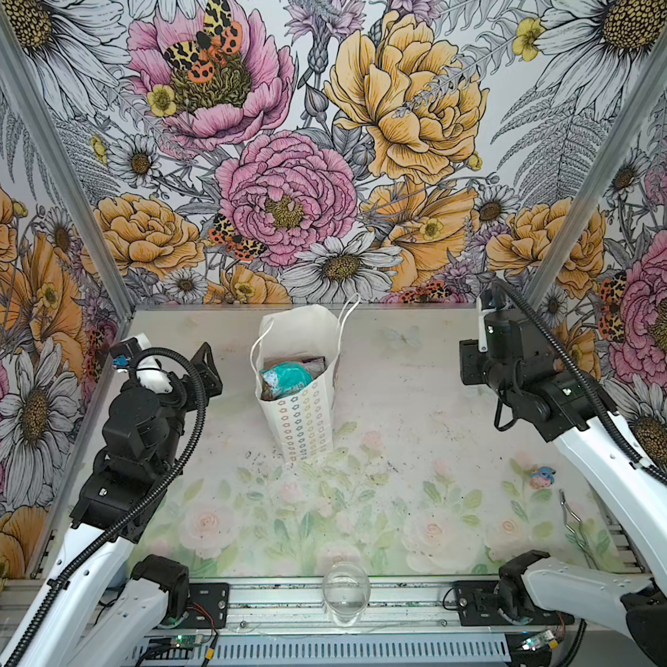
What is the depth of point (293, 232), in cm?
108.5
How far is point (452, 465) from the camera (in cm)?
93.4
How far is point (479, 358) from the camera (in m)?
0.66
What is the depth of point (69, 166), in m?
0.94
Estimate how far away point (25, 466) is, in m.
0.84
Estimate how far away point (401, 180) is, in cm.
98.1
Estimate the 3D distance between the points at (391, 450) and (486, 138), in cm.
71.5
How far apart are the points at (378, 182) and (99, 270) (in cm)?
75.6
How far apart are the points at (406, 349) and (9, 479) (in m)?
0.93
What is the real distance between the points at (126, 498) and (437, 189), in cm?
90.8
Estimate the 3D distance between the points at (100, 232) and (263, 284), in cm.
43.8
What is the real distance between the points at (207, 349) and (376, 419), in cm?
49.0
